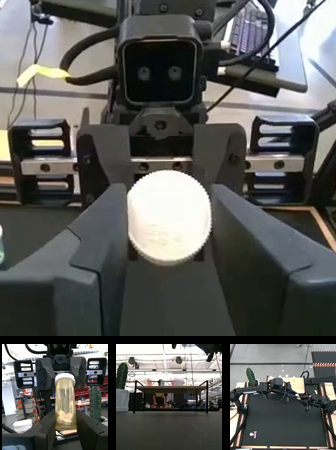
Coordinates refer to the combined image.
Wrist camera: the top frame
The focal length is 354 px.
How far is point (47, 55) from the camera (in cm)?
273.9
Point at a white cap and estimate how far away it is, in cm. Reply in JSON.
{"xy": [166, 215], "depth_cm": 9.5}
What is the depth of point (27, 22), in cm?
320.7
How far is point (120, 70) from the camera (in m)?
0.212
